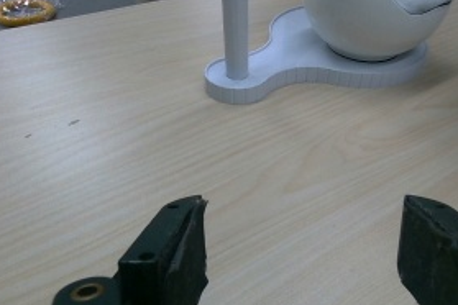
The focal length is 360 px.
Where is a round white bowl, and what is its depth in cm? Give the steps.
Location: (371, 28)
Edges: (314, 29), (435, 29)
Apparent size = 435 − 314 = 121 px
Real size ≈ 10.6 cm
Depth = focal length × real size ÷ apparent size = 360 × 10.6 ÷ 121 = 31.5 cm
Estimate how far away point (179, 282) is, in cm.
7.8
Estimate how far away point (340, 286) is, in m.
0.20
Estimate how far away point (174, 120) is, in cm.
28.8
